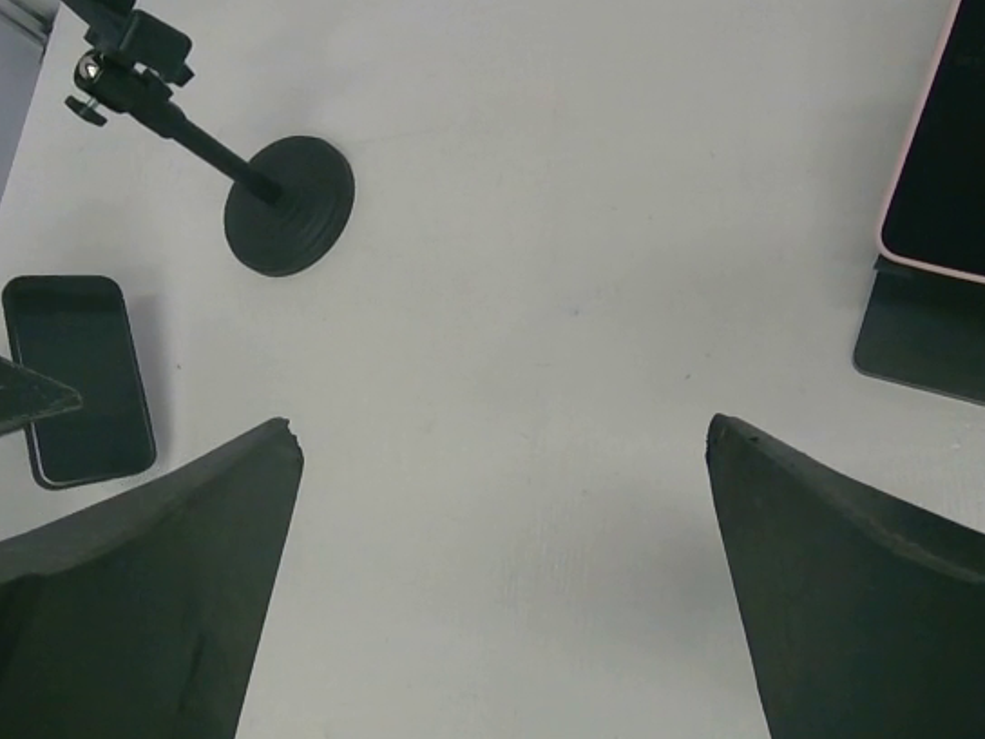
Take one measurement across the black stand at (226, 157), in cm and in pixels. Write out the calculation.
Physical size ≈ 18.5 cm
Edge pixels: (89, 53), (335, 241)
Apparent size = √((335 − 89)² + (241 − 53)²) = 310 px
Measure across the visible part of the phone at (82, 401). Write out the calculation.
Physical size ≈ 15.4 cm
Edge pixels: (59, 277), (98, 480)
Apparent size = √((98 − 59)² + (480 − 277)²) = 207 px
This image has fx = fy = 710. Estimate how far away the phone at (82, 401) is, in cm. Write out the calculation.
Depth = focal length × physical size ÷ apparent size = 710 × 15.4 ÷ 207 = 52.8 cm
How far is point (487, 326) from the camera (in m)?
0.446
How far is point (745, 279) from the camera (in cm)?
39.2
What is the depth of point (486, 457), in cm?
42.2
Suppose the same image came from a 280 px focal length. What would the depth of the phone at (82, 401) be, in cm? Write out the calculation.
Depth = focal length × physical size ÷ apparent size = 280 × 15.4 ÷ 207 = 20.8 cm
